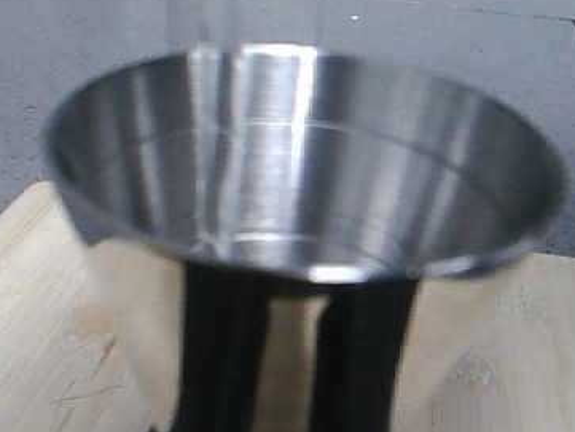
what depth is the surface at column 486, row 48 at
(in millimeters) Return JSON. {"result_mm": 637}
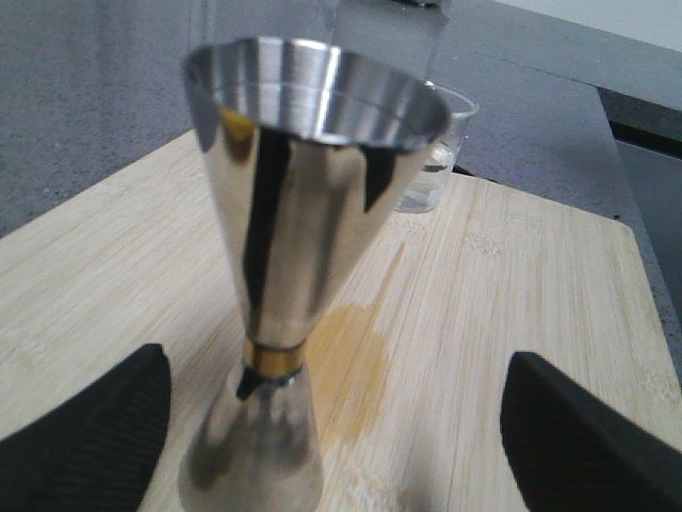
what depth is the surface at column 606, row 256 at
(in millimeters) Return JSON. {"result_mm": 298}
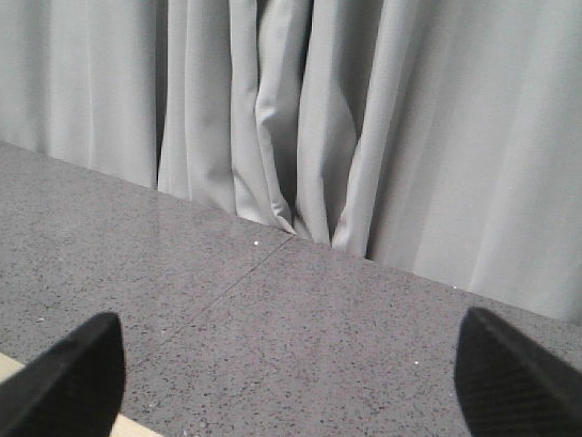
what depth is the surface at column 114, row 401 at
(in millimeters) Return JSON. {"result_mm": 110}
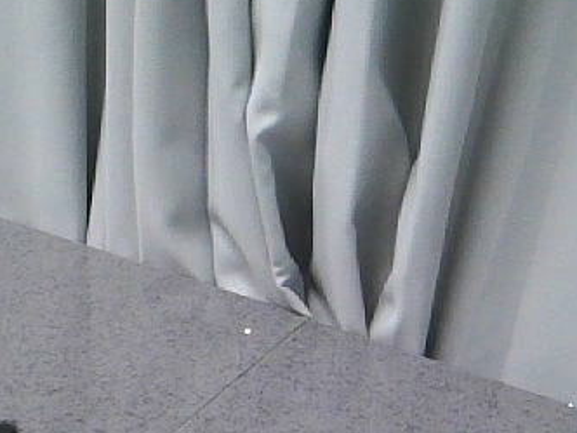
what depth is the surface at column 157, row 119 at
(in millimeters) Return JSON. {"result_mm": 609}
